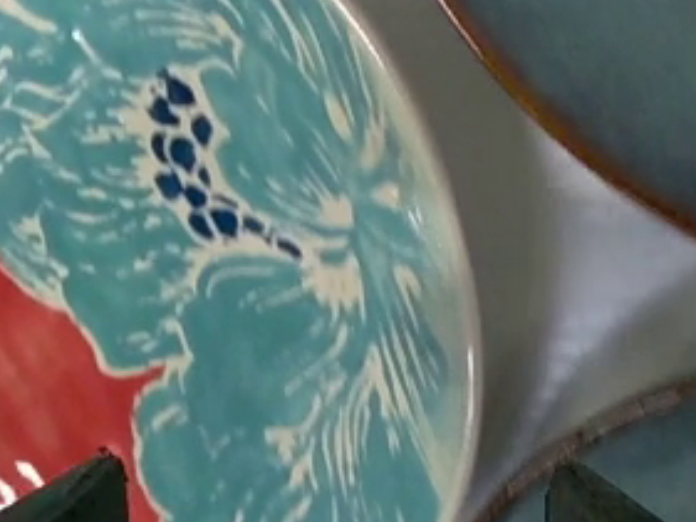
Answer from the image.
Operator: Figure out whether the point at (174, 3) or the point at (6, 384) is nearer the camera.
Robot: point at (174, 3)
Operator: For this image, determine the depth of the point at (16, 159). Use cm. Number only.
Robot: 23.8
Operator: What distance separates the point at (526, 335) from the camera (cm)? Number only.
Robot: 20.1
Operator: Is the separation between the point at (518, 481) and the camera under 10 cm?
Robot: No
